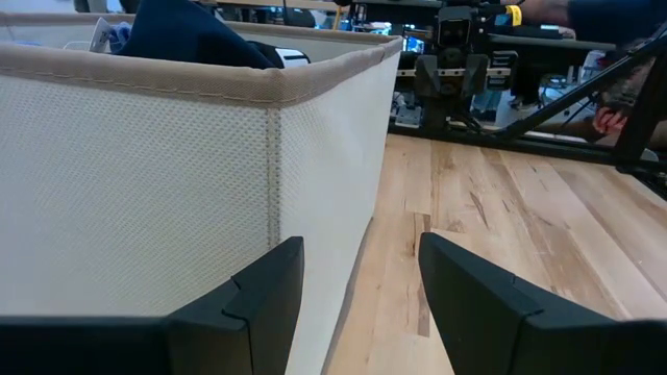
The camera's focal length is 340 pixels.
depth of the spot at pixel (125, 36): 0.246 metres
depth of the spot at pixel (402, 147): 0.599 metres
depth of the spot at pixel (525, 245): 0.374 metres
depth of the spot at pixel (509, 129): 0.705 metres
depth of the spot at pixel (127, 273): 0.133 metres
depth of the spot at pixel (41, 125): 0.113 metres
